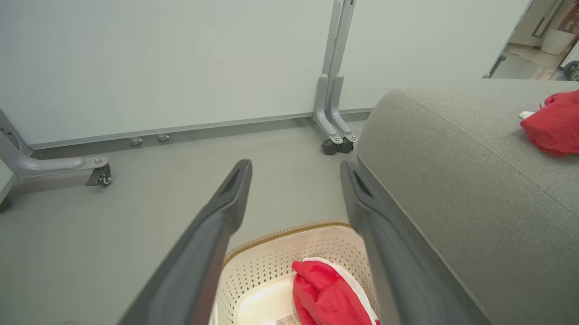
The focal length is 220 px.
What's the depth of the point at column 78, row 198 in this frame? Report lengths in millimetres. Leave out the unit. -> 577
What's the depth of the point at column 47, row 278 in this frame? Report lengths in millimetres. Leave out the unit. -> 427
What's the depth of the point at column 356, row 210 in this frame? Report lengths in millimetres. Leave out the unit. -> 85
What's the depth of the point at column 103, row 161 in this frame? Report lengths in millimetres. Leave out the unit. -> 592
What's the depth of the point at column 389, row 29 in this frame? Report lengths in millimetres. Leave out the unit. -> 795
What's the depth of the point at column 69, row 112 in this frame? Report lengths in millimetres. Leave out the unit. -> 592
